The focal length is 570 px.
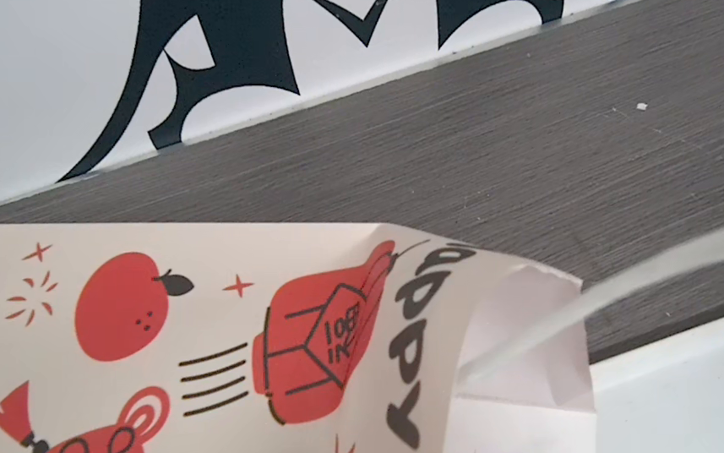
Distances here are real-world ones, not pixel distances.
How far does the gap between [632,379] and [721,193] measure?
146 millimetres

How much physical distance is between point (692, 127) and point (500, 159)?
136 millimetres

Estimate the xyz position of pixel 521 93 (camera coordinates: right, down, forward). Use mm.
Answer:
(121, -91, 429)

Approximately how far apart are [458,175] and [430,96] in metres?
0.080

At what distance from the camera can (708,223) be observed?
334mm

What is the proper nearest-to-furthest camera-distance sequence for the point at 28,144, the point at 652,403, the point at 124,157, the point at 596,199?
the point at 652,403 → the point at 596,199 → the point at 28,144 → the point at 124,157

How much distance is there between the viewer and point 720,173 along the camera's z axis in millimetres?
358

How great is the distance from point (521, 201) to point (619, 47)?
6.85 inches

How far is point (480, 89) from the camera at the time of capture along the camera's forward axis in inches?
17.22

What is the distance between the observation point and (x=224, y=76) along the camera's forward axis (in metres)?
0.449

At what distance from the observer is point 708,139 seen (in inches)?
14.85

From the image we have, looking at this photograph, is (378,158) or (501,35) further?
(501,35)

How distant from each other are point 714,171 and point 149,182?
0.386m

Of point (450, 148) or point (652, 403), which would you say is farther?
point (450, 148)

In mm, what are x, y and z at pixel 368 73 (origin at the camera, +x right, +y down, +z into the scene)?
(8, -116, 485)

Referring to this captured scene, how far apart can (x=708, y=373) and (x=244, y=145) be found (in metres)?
0.331

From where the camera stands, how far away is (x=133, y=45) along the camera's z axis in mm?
415

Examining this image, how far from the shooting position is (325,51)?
46.3 centimetres

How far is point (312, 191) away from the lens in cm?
39.4

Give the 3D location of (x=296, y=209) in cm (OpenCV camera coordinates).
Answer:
(-4.2, -0.9, 38.6)

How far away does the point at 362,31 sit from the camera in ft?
1.516

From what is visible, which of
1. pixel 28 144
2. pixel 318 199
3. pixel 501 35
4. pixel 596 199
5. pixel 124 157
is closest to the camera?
pixel 596 199

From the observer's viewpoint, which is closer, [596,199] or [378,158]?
[596,199]
